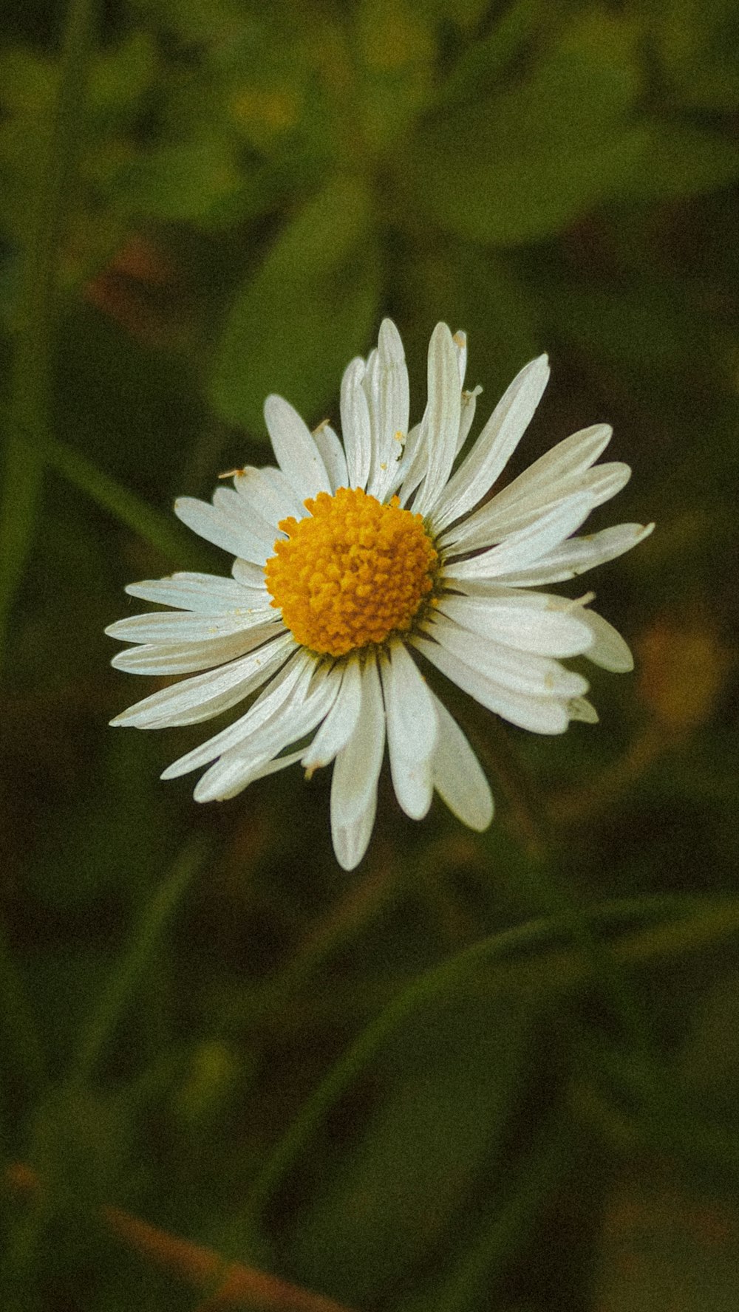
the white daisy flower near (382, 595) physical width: 2 cm
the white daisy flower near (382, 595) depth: 7 cm
